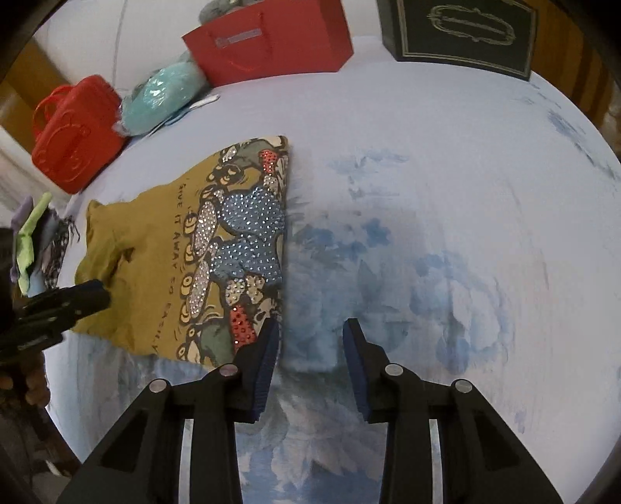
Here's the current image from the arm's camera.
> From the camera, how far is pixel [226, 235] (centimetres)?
15.7 cm
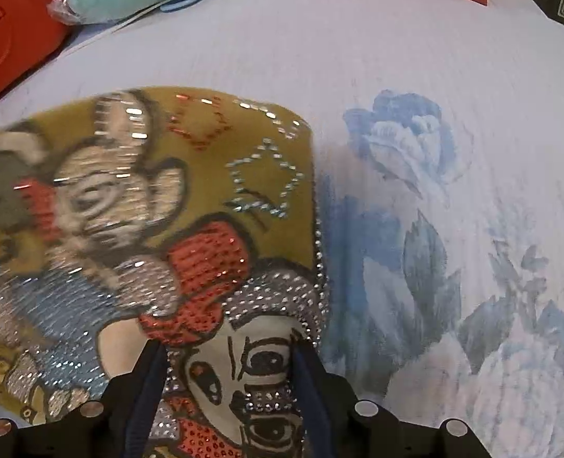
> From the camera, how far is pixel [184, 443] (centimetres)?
9.8 cm
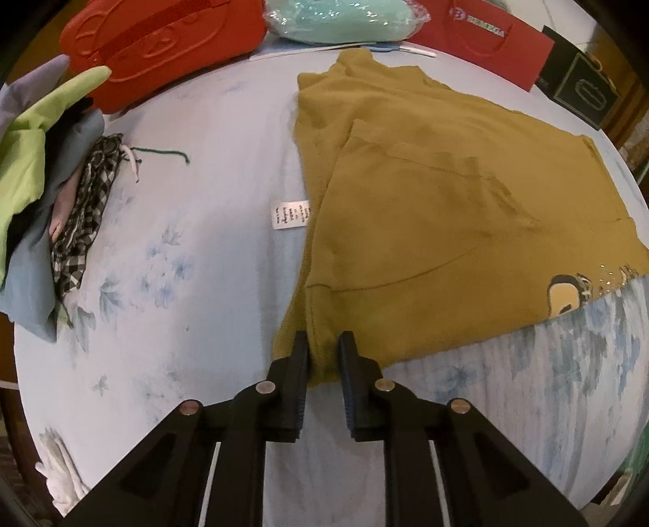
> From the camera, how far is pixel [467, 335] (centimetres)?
12.7 cm
